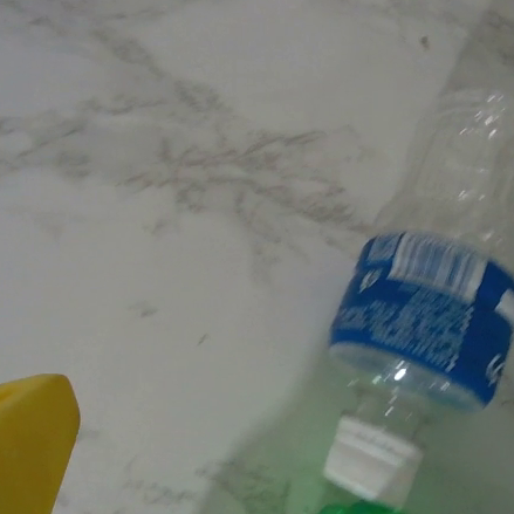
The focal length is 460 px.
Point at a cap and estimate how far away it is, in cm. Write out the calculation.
Location: (371, 463)
Opposite edges: (331, 447), (412, 479)
Span in pixels = sqrt((412 - 331)^2 + (479 - 447)^2) = 87 px
Actual span ≈ 2.9 cm
Distance = focal length * actual span / span in pixels = 460 * 2.9 / 87 = 15.3 cm
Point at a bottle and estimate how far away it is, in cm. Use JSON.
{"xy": [426, 316], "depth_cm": 14.9}
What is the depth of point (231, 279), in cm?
20.1
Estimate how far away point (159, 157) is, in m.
0.21
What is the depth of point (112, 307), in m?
0.19
